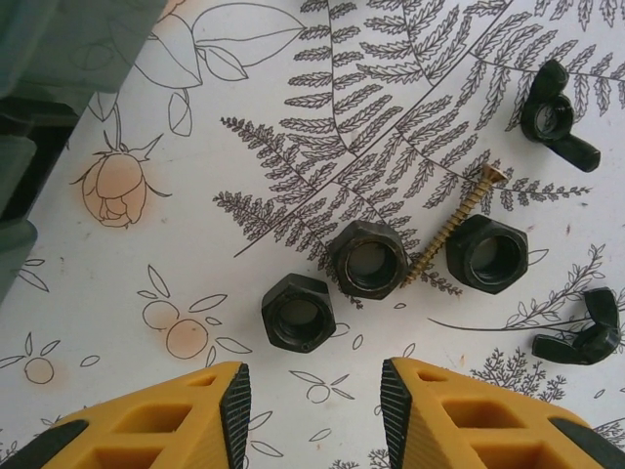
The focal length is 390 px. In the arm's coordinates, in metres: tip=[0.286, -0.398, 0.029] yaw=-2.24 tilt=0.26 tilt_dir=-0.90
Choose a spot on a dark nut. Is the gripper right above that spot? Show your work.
Dark nut: at (298, 317)
Where the gripper would land: (314, 362)
Error right in the image ≈ -0.003 m
Error up in the image ≈ 0.010 m
Image right, in the arm's axes = (cos(yaw), sin(yaw)) = (cos(-2.24), sin(-2.24)) = (-0.620, -0.784)
Image up, in the arm's axes = (-sin(yaw), cos(yaw)) = (0.784, -0.620)
Move = error right · image right + error up · image up = -0.003 · (-0.620, -0.784) + 0.010 · (0.784, -0.620) = (0.010, -0.004) m
Goal = tip + move = (0.286, -0.398) + (0.010, -0.004) = (0.296, -0.402) m
Length of the move = √(0.010² + (-0.004)²) = 0.011 m
Lined up (within 0.02 m)? 0.011 < 0.02, so yes
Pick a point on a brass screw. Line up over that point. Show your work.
Brass screw: at (491, 175)
Where the gripper would land: (314, 362)
Error right in the image ≈ 0.046 m
Error up in the image ≈ 0.048 m
Image right, in the arm's axes = (cos(yaw), sin(yaw)) = (cos(-2.24), sin(-2.24)) = (-0.620, -0.784)
Image up, in the arm's axes = (-sin(yaw), cos(yaw)) = (0.784, -0.620)
Move = error right · image right + error up · image up = 0.046 · (-0.620, -0.784) + 0.048 · (0.784, -0.620) = (0.009, -0.066) m
Goal = tip + move = (0.286, -0.398) + (0.009, -0.066) = (0.295, -0.464) m
Length of the move = √(0.009² + (-0.066)²) = 0.067 m
Lined up already (within 0.02 m)? 0.067 ≥ 0.02, so no
